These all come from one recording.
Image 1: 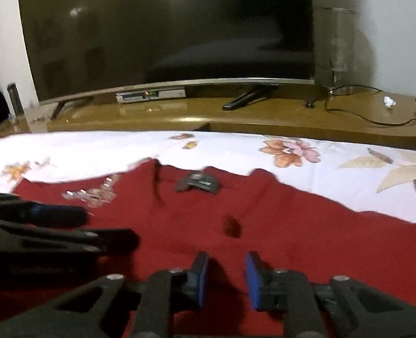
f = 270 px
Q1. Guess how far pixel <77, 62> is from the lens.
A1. 958mm

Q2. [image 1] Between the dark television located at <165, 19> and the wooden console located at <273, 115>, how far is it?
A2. 447mm

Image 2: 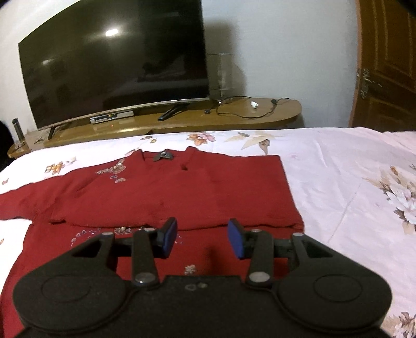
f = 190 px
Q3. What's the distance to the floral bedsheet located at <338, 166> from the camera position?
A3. 334mm

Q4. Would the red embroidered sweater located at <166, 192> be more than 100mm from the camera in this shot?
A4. yes

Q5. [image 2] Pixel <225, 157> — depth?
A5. 362mm

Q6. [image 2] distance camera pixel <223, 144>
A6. 435mm

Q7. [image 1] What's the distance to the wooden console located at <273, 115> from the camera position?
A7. 660mm

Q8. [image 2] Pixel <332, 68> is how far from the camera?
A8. 881mm

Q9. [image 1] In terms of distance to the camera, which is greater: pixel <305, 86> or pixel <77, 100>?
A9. pixel <77, 100>

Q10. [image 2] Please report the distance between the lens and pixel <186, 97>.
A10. 870mm

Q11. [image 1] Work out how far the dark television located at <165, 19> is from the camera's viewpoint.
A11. 754mm

